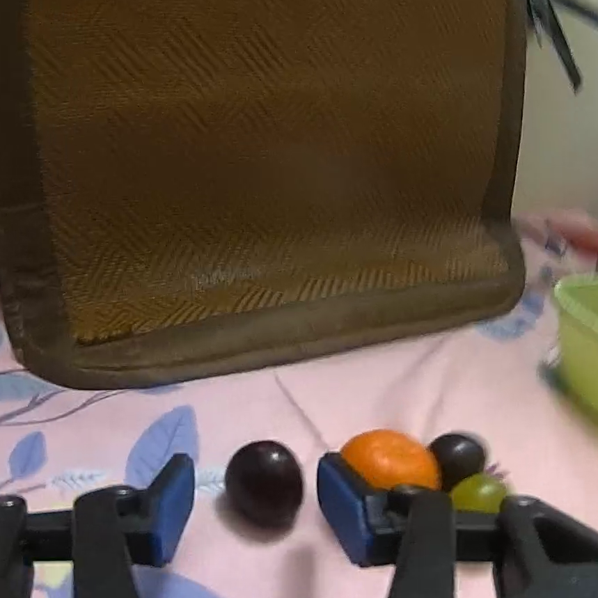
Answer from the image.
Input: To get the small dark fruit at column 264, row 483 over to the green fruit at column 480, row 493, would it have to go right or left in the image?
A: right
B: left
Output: A: right
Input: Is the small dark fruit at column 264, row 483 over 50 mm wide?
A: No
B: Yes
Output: A: No
